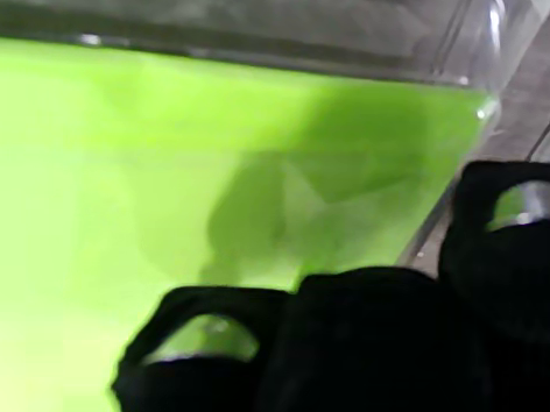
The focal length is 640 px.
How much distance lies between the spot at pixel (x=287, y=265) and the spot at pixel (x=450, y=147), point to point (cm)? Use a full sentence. The distance separating the spot at pixel (x=287, y=265) and the spot at pixel (x=450, y=147) is roughly 3.6 cm.
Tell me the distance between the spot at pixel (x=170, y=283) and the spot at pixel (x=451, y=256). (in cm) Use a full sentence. The distance from the spot at pixel (x=170, y=283) to the spot at pixel (x=451, y=256) is 6.1 cm.
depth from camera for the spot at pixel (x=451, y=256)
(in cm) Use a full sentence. The spot at pixel (x=451, y=256) has a depth from the camera of 6.1 cm.
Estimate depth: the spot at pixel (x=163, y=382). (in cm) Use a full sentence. The camera is separated from the spot at pixel (x=163, y=382) by 6.7 cm.
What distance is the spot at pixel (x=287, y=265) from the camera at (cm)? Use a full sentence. From the lens, the spot at pixel (x=287, y=265) is about 11.2 cm away.
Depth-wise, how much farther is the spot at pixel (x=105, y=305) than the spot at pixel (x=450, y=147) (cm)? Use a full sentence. The additional distance from the camera to the spot at pixel (x=105, y=305), beyond the spot at pixel (x=450, y=147), is 2.2 cm.
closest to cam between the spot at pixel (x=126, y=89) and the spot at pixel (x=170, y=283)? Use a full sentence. Looking at the spot at pixel (x=126, y=89) and the spot at pixel (x=170, y=283), what sits nearer the lens is the spot at pixel (x=126, y=89).
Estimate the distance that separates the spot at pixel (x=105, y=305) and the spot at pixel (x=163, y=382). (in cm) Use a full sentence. The spot at pixel (x=163, y=382) lies at a distance from the spot at pixel (x=105, y=305) of about 5.2 cm.
